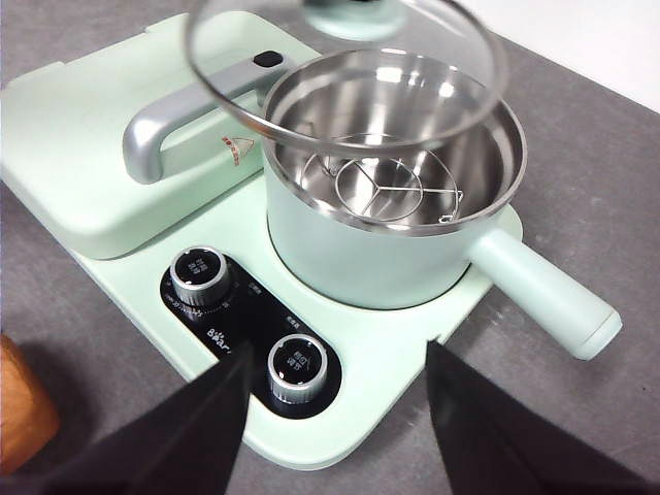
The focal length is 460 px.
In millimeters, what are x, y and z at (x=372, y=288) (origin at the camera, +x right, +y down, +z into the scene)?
(21, 25, 279)

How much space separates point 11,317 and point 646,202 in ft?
1.84

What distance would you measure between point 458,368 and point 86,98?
1.149 feet

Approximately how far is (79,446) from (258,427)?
0.412ft

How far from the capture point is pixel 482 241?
10.20 inches

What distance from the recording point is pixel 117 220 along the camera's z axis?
0.29 m

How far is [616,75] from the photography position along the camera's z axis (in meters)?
0.57

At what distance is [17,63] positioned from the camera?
1.652 ft

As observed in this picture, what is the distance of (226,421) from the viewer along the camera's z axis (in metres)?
0.10

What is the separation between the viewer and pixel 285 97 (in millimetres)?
288

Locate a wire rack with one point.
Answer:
(387, 190)

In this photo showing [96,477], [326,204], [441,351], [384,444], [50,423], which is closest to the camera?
[96,477]

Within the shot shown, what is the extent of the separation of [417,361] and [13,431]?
0.23 m

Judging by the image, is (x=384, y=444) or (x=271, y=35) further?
(x=271, y=35)

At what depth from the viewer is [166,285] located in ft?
0.96

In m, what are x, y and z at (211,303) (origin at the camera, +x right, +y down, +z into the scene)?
(-0.078, 0.036, 0.287)

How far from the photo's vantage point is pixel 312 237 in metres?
0.26

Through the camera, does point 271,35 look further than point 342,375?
Yes
